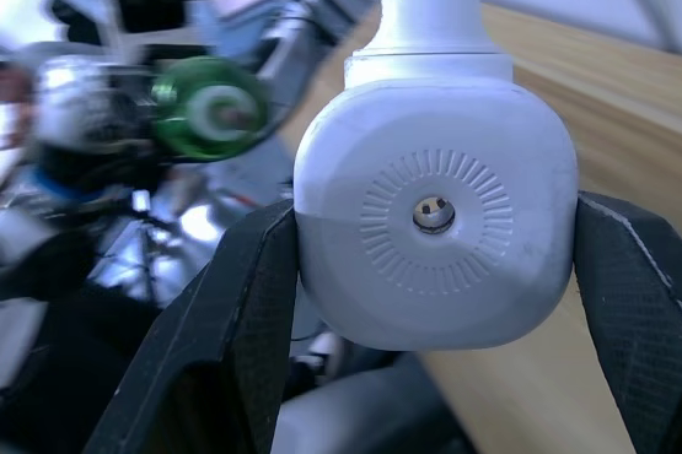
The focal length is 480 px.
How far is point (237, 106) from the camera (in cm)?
21.8
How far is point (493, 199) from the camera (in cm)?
9.0
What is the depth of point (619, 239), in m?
0.077
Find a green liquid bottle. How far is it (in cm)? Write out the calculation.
Location: (211, 103)
Edge pixels: (156, 112), (266, 105)
Apparent span = √((266 − 156)² + (112 − 105)²) = 110 px
Physical span ≈ 4.9 cm
Depth = focal length × physical span ÷ apparent span = 480 × 4.9 ÷ 110 = 21.4 cm
